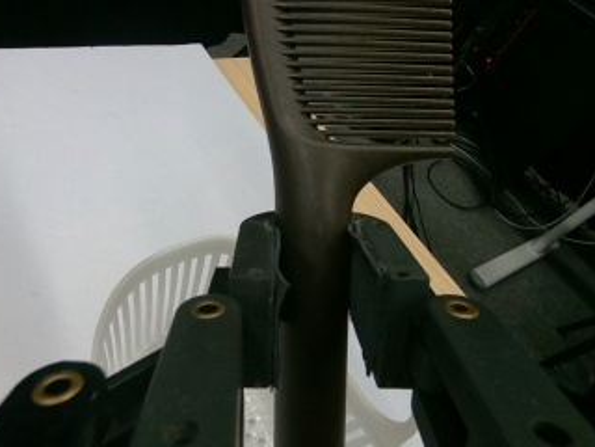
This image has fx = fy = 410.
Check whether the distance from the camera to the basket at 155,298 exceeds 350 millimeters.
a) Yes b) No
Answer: b)
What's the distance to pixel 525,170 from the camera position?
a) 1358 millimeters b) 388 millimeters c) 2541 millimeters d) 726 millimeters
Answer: a)
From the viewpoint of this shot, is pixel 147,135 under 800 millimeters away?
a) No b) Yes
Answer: b)
